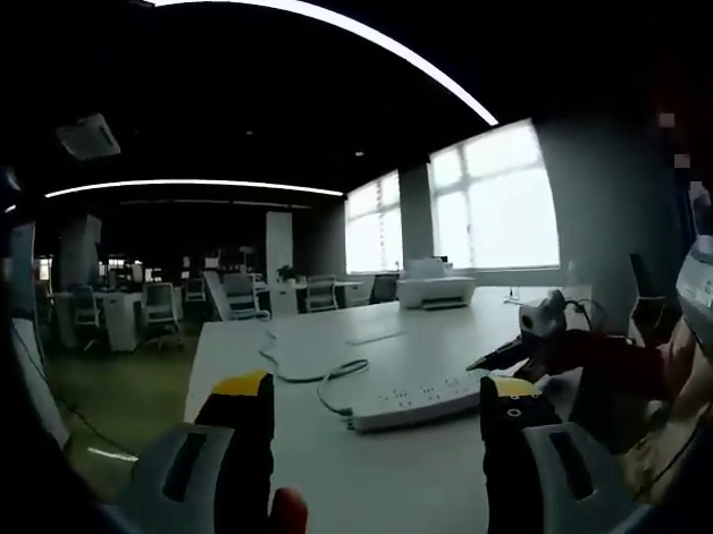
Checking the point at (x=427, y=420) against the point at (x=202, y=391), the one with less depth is the point at (x=427, y=420).
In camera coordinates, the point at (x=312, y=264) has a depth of 6033mm.
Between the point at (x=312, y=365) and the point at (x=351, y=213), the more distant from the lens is the point at (x=351, y=213).
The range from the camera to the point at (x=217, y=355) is 548mm.
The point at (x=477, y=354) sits 511mm from the camera.
